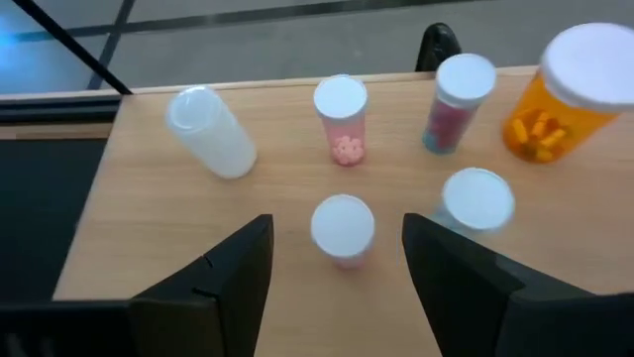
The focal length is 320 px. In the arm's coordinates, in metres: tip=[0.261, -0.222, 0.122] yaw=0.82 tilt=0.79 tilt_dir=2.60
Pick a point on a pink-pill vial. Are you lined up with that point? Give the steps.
Pink-pill vial: pixel (340, 98)
Where the gripper would land, going straight down: (353, 244)
Error right in the image: about -0.004 m
Error up in the image: about 0.072 m
Image right, in the arm's axes = (cos(yaw), sin(yaw)) = (cos(0.82), sin(0.82)) = (0.682, 0.731)
Image up, in the arm's axes = (-sin(yaw), cos(yaw)) = (-0.731, 0.682)
Move = error right * image right + error up * image up = -0.004 * (0.682, 0.731) + 0.072 * (-0.731, 0.682) = (-0.055, 0.046) m
New position = tip + move = (0.261, -0.222) + (-0.055, 0.046) = (0.206, -0.176) m
Distance to move = sqrt((-0.055)^2 + 0.046^2) = 0.072 m
Lined up (within 0.02 m)? 0.072 >= 0.02, so no
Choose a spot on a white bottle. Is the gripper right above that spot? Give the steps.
White bottle: pixel (208, 129)
Where the gripper would land, going straight down: (353, 244)
Error right in the image: about -0.075 m
Error up in the image: about 0.064 m
Image right, in the arm's axes = (cos(yaw), sin(yaw)) = (cos(0.82), sin(0.82)) = (0.682, 0.731)
Image up, in the arm's axes = (-sin(yaw), cos(yaw)) = (-0.731, 0.682)
Move = error right * image right + error up * image up = -0.075 * (0.682, 0.731) + 0.064 * (-0.731, 0.682) = (-0.098, -0.011) m
New position = tip + move = (0.261, -0.222) + (-0.098, -0.011) = (0.163, -0.233) m
Distance to move = sqrt((-0.098)^2 + (-0.011)^2) = 0.099 m
Lined up (within 0.02 m)? 0.099 >= 0.02, so no
